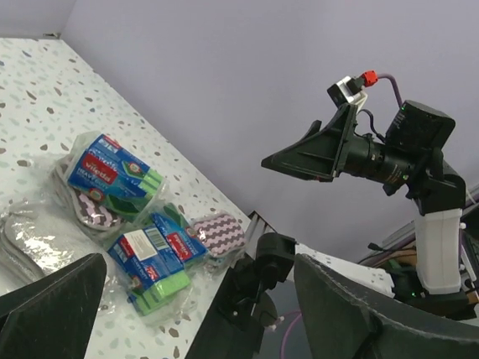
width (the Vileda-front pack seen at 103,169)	9.0cm.
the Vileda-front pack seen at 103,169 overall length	14.1cm.
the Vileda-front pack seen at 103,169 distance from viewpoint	46.9cm.
